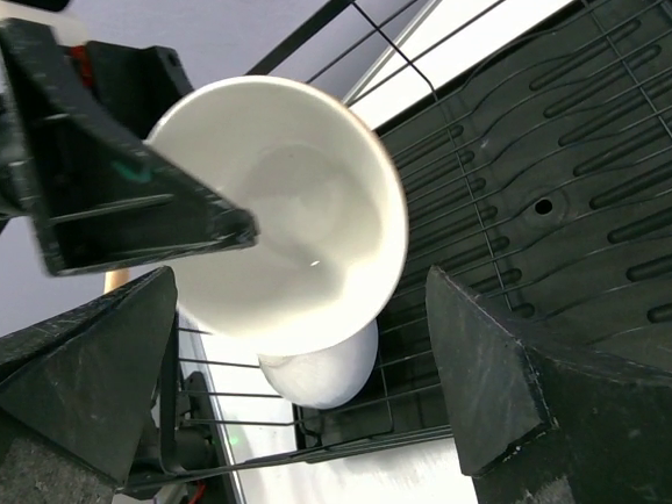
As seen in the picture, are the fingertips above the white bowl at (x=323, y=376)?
yes
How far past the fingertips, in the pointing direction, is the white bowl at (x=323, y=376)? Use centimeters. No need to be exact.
around 5 cm
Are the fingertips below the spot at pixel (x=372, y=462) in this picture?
no
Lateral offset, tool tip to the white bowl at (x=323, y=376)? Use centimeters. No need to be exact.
right by 1 cm
